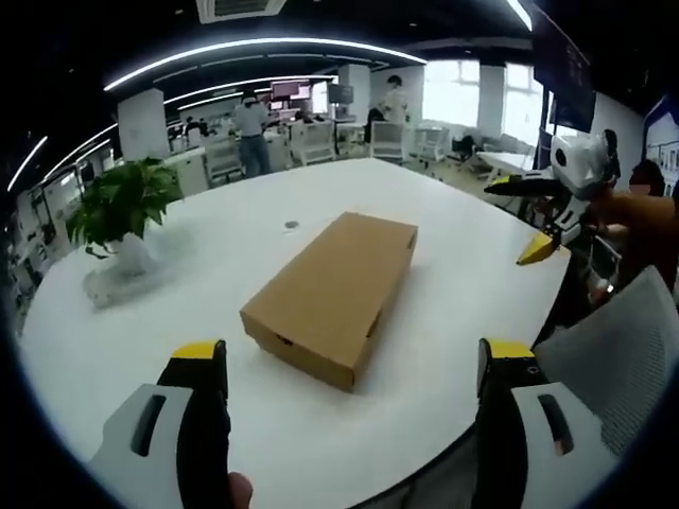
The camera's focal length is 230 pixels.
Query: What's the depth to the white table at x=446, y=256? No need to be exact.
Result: Depth: 48 cm.
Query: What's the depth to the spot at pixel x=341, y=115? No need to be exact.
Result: Depth: 366 cm.
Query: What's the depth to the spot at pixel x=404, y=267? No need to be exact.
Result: Depth: 34 cm.
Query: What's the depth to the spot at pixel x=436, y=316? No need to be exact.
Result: Depth: 35 cm.
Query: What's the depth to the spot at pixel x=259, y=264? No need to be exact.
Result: Depth: 46 cm.
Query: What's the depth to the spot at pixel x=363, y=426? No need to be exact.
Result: Depth: 21 cm.
